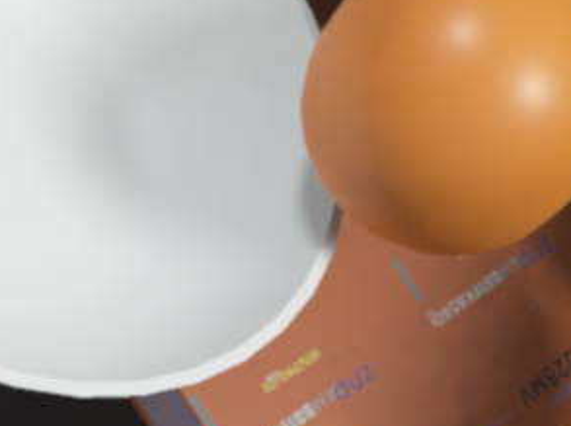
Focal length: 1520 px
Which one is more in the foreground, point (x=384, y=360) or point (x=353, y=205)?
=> point (x=353, y=205)
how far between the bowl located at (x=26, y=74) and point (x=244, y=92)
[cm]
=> about 6 centimeters
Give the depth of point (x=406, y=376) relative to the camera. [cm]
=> about 41 centimeters
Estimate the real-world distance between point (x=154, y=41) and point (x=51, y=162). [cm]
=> about 5 centimeters
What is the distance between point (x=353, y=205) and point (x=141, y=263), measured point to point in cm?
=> about 6 centimeters
